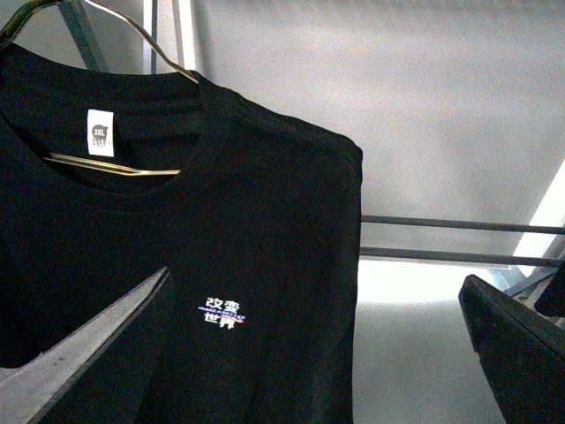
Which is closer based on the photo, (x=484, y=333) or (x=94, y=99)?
(x=484, y=333)

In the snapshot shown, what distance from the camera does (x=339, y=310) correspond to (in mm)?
313

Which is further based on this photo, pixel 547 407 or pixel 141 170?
pixel 141 170

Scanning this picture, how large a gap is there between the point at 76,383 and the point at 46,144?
26.6cm

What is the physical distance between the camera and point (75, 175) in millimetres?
274

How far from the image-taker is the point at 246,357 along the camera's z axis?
0.346 m

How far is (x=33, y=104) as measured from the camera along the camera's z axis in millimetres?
255

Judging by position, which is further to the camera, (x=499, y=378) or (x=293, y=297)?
(x=293, y=297)

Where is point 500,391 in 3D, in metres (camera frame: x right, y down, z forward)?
(0.054, 0.043, 0.086)

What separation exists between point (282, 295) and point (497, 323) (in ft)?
0.809

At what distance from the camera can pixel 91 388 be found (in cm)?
6.6

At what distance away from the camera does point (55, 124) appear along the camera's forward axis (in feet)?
0.847

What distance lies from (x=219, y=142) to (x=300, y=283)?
144mm

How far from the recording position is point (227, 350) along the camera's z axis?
0.344m

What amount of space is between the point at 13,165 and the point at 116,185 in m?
0.076

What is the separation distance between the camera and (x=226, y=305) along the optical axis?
32.7 centimetres

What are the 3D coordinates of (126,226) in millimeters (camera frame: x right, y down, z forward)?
(-124, 8, 281)
